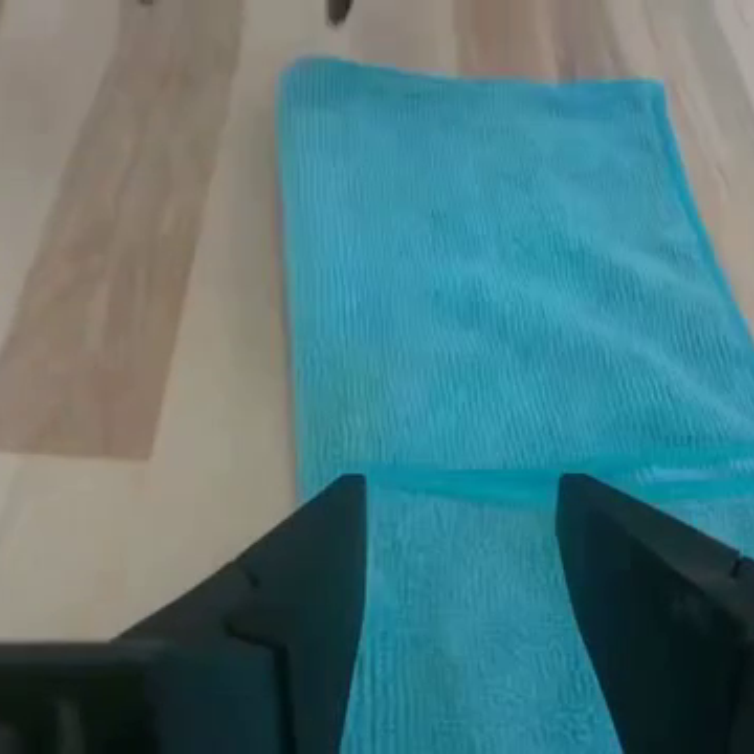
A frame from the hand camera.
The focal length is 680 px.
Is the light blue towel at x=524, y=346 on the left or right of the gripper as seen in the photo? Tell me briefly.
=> Right for the light blue towel.
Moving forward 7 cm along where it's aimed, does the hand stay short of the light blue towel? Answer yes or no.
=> yes
